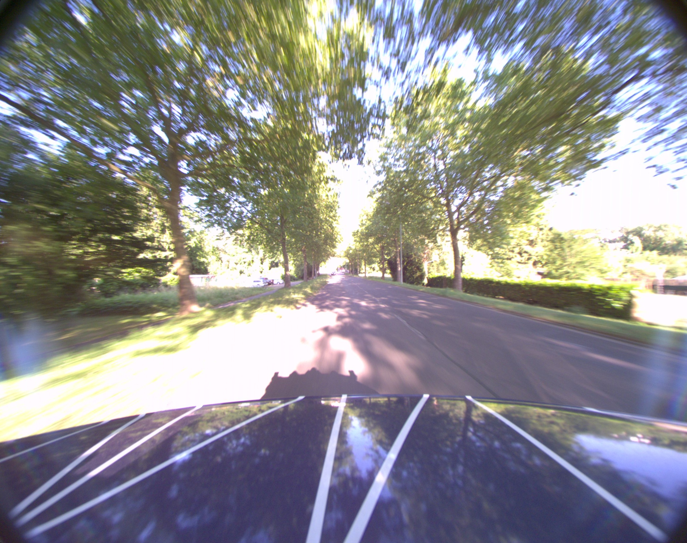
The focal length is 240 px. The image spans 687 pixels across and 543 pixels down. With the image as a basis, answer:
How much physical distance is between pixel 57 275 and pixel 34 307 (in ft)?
6.66

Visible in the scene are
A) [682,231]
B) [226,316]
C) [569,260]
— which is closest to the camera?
[226,316]

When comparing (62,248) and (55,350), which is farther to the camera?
(62,248)

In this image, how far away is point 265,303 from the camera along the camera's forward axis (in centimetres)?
1273

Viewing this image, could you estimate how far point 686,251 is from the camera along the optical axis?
67842mm

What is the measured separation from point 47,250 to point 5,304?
323 centimetres

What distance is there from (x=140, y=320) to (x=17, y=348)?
4713 mm

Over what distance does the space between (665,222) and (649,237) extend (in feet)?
16.5

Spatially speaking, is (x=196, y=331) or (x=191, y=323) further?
(x=191, y=323)

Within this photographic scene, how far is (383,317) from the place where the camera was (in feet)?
28.5

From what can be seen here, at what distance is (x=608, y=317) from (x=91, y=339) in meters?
25.2

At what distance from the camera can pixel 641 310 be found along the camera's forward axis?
1142 centimetres

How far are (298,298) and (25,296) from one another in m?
11.9

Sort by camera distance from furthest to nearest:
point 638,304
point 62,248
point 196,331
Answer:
point 638,304 > point 62,248 > point 196,331

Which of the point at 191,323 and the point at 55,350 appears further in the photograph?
the point at 55,350

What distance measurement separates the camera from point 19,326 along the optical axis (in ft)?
35.6

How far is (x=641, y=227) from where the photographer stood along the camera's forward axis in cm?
7487

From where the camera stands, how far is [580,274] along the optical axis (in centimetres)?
2140

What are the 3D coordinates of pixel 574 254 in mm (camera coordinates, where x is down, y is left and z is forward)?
(-1812, -20673, 21712)

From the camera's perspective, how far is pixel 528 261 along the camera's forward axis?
37108 mm

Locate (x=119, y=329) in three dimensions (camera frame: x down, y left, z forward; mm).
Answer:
(2849, 11597, 12443)

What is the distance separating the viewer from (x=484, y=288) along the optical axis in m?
23.7

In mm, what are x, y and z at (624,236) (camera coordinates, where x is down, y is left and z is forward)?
(-12601, -92476, 79890)
